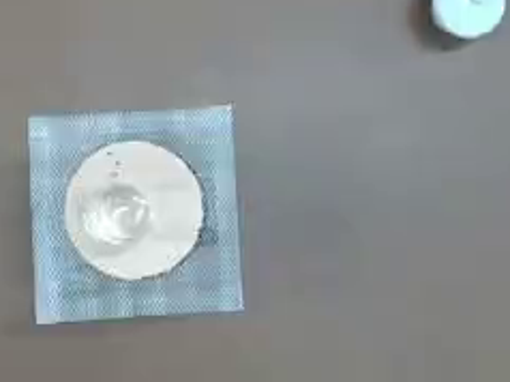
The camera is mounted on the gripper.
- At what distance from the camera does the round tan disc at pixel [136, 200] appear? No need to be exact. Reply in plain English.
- In this image, the depth of the round tan disc at pixel [136, 200] is roughly 0.50 m.
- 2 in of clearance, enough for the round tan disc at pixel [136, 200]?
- no
